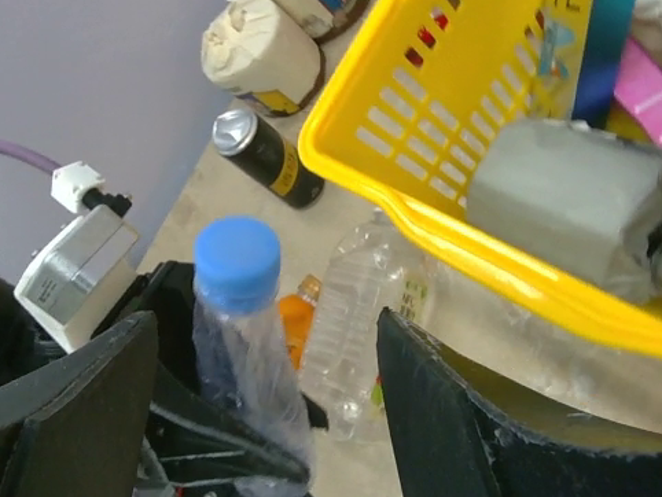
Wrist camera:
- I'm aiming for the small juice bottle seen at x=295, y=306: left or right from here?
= right
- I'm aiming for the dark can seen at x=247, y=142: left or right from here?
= left
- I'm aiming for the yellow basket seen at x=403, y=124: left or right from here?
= right
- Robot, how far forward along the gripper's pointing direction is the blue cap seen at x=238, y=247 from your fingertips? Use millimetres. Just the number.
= 48
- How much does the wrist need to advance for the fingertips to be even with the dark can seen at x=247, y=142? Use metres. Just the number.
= 0.345
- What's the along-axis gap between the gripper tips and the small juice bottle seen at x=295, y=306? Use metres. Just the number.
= 0.238
